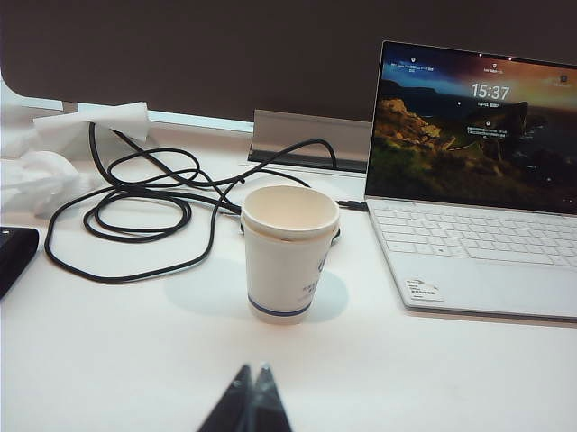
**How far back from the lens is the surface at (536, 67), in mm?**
531 mm.

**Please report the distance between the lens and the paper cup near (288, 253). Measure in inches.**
11.2 in.

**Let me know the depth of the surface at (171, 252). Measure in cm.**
39.7 cm.

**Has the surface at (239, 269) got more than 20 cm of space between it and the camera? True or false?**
True.

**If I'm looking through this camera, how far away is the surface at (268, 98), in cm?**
70.1 cm.

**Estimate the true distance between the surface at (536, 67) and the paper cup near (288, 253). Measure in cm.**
45.7 cm.

